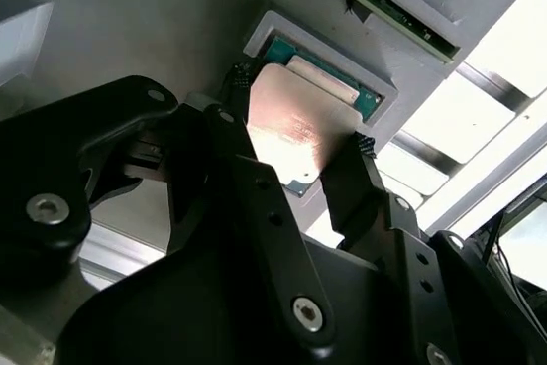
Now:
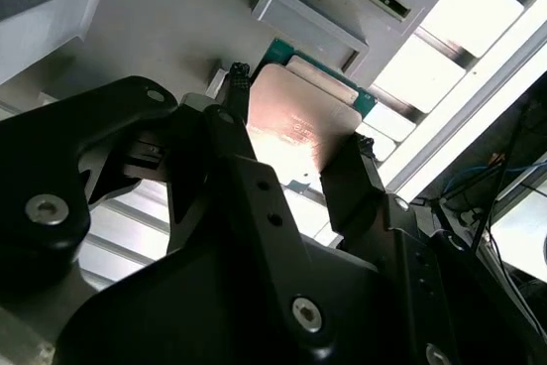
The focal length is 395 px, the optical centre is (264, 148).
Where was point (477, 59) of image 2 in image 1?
[530, 99]
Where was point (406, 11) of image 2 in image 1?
[453, 49]
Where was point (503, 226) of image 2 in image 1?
[512, 237]
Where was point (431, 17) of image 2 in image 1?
[478, 49]
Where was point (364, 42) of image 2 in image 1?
[389, 81]
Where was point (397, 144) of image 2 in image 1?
[426, 198]
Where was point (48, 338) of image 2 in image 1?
on the gripper
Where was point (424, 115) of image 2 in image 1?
[460, 165]
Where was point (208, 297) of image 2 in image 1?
on the gripper
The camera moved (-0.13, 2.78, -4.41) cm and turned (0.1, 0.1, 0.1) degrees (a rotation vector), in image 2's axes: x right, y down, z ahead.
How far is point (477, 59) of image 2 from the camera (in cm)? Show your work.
Match in image 1: (530, 99)
Lens distortion: small
With the camera's turn undone = (530, 99) rotated by (-0.1, -0.1, -0.1) degrees = (529, 99)
Shift in x = 529 − 477 = 52 px
Pixels from centre = 529 − 264 = 265 px
Depth = (focal length × move right − pixels from centre × move ahead) / shift = (395 × (-0.13) − 265 × (-4.41)) / 52 = (-51.35 − (-1168.65)) / 52 = 1117.3 / 52 = 21.5 cm
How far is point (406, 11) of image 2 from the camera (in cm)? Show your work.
Match in image 1: (453, 49)
Lens distortion: small
With the camera's turn undone = (453, 49) rotated by (-0.1, -0.1, -0.1) degrees = (452, 49)
Shift in x = 452 − 406 = 46 px
Pixels from centre = 452 − 264 = 188 px
Depth = (focal length × move right − pixels from centre × move ahead) / shift = (395 × (-0.13) − 188 × (-4.41)) / 46 = (-51.35 − (-829.08)) / 46 = 777.73 / 46 = 16.9 cm
